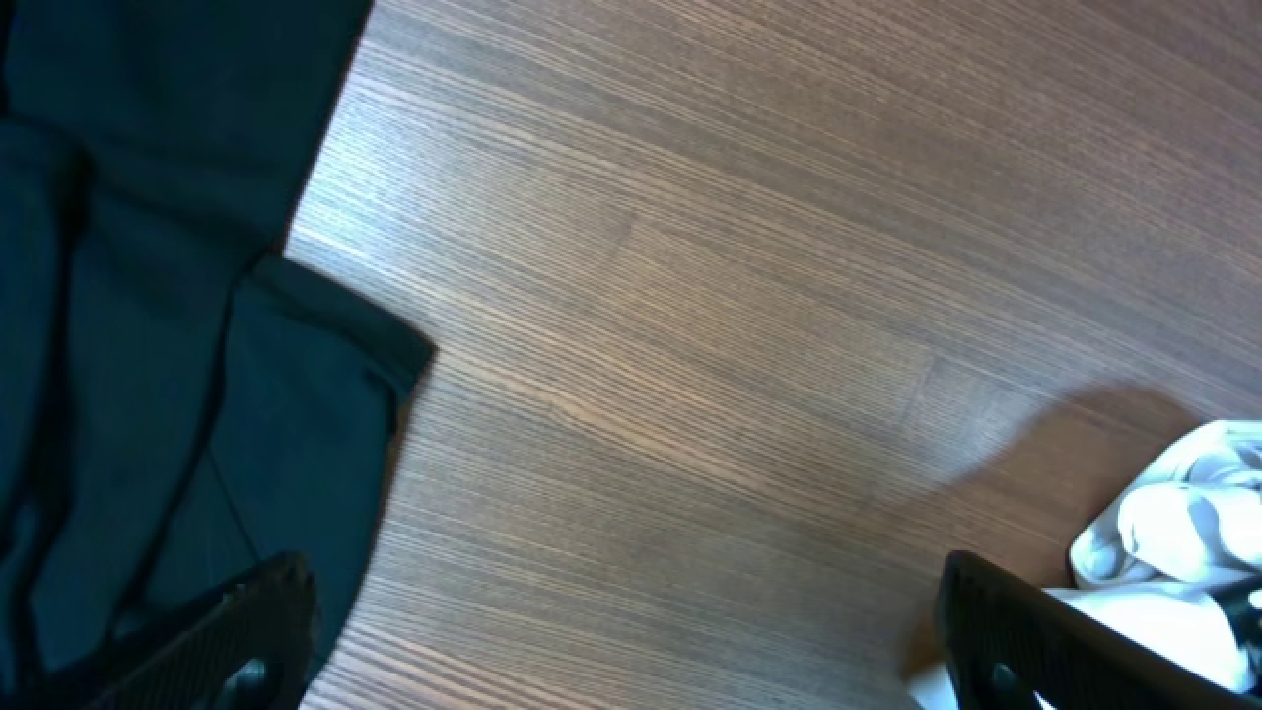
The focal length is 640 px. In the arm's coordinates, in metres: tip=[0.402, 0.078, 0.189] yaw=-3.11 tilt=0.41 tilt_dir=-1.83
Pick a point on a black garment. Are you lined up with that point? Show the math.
Black garment: pixel (208, 377)
Spot straight below the gripper: (576, 400)
Gap right in the picture: about -0.151 m
Gap up in the picture: about 0.012 m
Picture right, in the arm's axes = (cos(yaw), sin(yaw)) = (cos(-3.11), sin(-3.11)) = (-1.000, -0.032)
Picture up, in the arm's axes = (-sin(yaw), cos(yaw)) = (0.032, -1.000)
Move = gap right * picture right + gap up * picture up = -0.151 * (-1.000, -0.032) + 0.012 * (0.032, -1.000) = (0.151, -0.007) m
New position = tip + move = (0.402, 0.078) + (0.151, -0.007) = (0.553, 0.071) m
Distance to move = sqrt(0.151^2 + (-0.007)^2) = 0.151 m
Lined up (within 0.02 m)? 0.151 >= 0.02, so no
